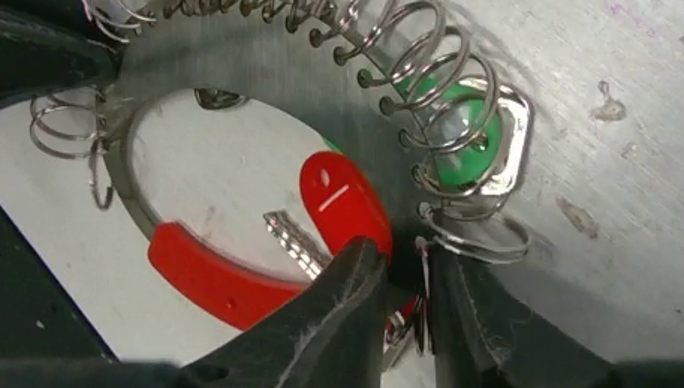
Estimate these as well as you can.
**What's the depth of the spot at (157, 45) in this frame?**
19.1 centimetres

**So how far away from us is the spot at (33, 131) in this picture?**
25.2 centimetres

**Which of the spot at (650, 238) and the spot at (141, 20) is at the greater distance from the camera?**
the spot at (141, 20)

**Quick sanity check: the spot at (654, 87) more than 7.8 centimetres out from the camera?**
yes

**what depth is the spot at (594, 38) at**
12.0 centimetres

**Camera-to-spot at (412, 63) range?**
14.4 centimetres

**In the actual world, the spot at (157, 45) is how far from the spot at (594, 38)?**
12.4 centimetres

